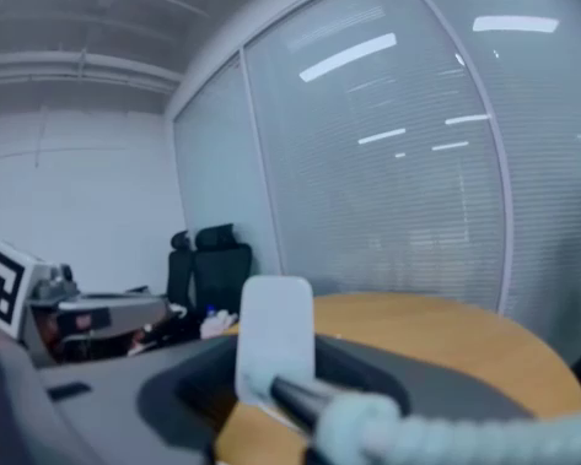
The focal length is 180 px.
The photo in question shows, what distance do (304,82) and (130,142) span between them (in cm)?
174.4

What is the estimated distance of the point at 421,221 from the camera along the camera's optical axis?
25.25 inches

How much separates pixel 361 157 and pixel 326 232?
368 mm

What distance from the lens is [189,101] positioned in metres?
1.328

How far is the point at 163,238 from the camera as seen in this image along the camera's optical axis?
1.599 metres

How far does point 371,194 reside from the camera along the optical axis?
738 mm

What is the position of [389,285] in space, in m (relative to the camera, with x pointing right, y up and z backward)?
(0.434, -0.222, -0.739)

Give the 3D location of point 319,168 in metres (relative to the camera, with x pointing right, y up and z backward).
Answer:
(0.139, 0.298, -0.844)

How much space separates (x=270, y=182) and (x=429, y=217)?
30.58 inches

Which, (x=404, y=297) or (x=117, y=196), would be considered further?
(x=117, y=196)

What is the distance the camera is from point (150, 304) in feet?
0.458

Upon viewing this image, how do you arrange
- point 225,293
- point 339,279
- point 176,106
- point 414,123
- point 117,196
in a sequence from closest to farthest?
1. point 414,123
2. point 339,279
3. point 225,293
4. point 117,196
5. point 176,106

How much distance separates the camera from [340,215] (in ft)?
2.709

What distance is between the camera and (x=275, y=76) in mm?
876

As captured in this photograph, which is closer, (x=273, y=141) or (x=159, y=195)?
(x=273, y=141)

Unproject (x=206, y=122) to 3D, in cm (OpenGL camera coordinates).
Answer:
(-62.9, 87.2, -124.3)

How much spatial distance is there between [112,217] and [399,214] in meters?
2.086

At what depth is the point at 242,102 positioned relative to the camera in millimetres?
1033

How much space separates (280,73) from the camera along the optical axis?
0.856 meters

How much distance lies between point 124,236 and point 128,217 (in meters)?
0.177

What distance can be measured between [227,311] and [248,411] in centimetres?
89.7

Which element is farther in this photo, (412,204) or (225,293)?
(225,293)

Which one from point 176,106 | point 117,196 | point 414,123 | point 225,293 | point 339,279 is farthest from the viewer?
point 176,106
